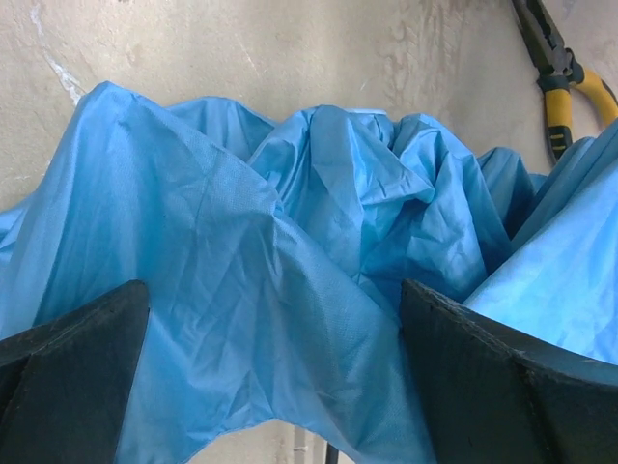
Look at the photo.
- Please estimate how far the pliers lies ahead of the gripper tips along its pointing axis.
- About 8.5 inches, forward only.
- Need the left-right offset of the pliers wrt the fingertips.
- Something like 8.3 inches right.
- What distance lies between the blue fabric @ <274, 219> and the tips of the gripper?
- Something like 1.5 inches.
